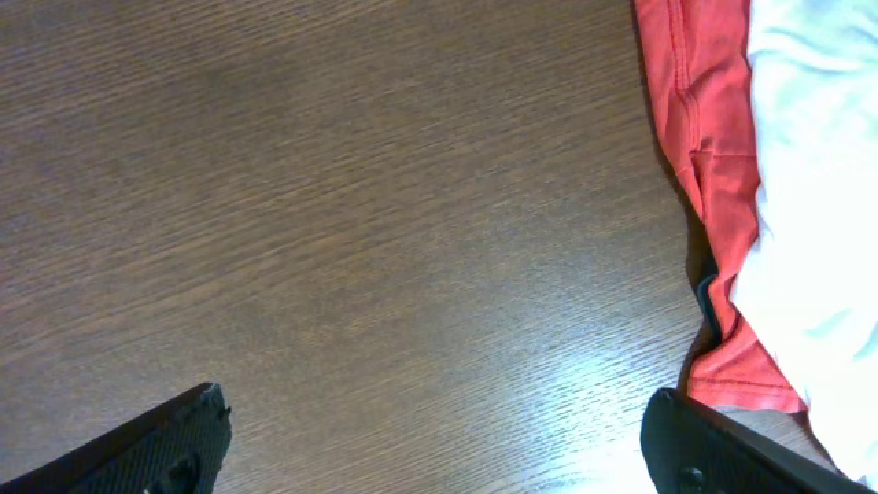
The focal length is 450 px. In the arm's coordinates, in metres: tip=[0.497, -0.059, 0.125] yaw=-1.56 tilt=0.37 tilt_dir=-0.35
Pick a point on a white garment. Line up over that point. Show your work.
White garment: pixel (805, 283)
Spot straight below the gripper: (400, 293)
Gap right in the picture: about 0.211 m
Gap up in the picture: about 0.005 m
Picture right, in the arm's axes = (cos(yaw), sin(yaw)) = (cos(-1.56), sin(-1.56)) = (0.011, -1.000)
Picture up, in the arm's axes = (-sin(yaw), cos(yaw)) = (1.000, 0.011)
Move = gap right * picture right + gap up * picture up = 0.211 * (0.011, -1.000) + 0.005 * (1.000, 0.011) = (0.007, -0.211) m
Goal = tip + move = (0.497, -0.059) + (0.007, -0.211) = (0.504, -0.270) m
Distance to move = sqrt(0.007^2 + (-0.211)^2) = 0.211 m
Lined up before the move (within 0.02 m)? 0.211 >= 0.02, so no
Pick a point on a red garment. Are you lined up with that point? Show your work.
Red garment: pixel (693, 29)
Spot straight below the gripper: (400, 293)
Gap right in the picture: about 0.147 m
Gap up in the picture: about 0.134 m
Picture right, in the arm's axes = (cos(yaw), sin(yaw)) = (cos(-1.56), sin(-1.56)) = (0.011, -1.000)
Picture up, in the arm's axes = (-sin(yaw), cos(yaw)) = (1.000, 0.011)
Move = gap right * picture right + gap up * picture up = 0.147 * (0.011, -1.000) + 0.134 * (1.000, 0.011) = (0.136, -0.146) m
Goal = tip + move = (0.497, -0.059) + (0.136, -0.146) = (0.633, -0.205) m
Distance to move = sqrt(0.136^2 + (-0.146)^2) = 0.200 m
Lined up (within 0.02 m)? 0.200 >= 0.02, so no
